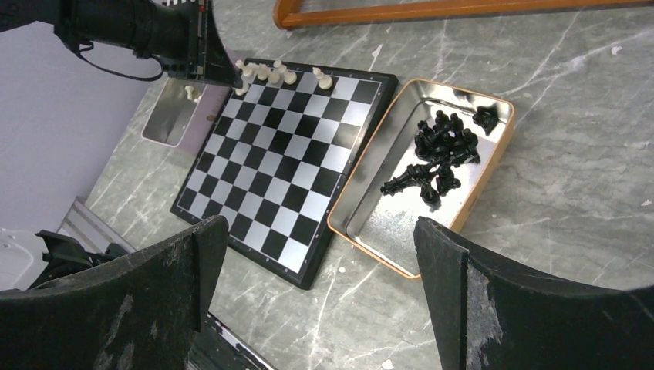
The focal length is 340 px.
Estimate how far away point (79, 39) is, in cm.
32.6
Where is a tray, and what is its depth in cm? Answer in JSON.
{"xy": [373, 219], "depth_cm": 38.7}
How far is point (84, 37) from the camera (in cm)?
32.7
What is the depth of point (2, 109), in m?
0.568
